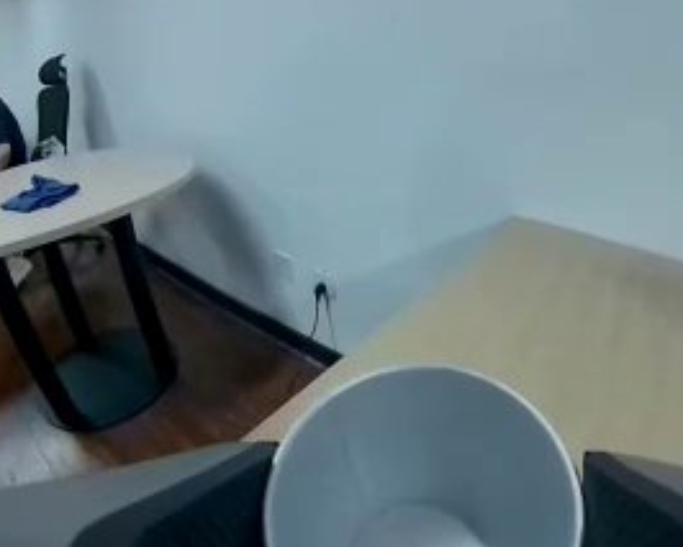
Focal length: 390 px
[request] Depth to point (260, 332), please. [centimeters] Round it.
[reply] approximately 166 cm
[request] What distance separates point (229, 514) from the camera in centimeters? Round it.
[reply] approximately 7 cm
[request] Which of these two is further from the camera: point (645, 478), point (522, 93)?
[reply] point (522, 93)
